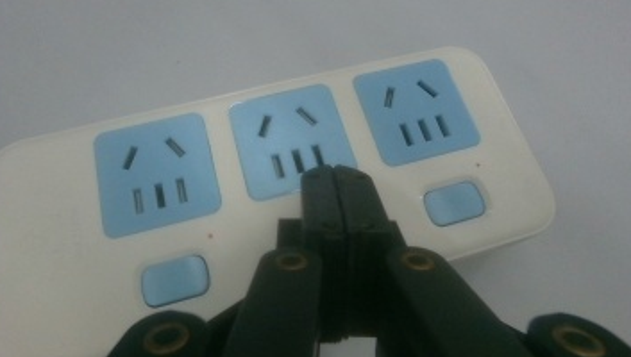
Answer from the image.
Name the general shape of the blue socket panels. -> Squares with rounded corners
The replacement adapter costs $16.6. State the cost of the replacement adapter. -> $16.6
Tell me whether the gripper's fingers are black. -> Yes, the gripper's fingers are black.
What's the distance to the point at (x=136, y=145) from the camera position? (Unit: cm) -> 11.6 centimetres
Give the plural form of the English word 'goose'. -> Geese
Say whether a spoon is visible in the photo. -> No, there is no spoon in view.
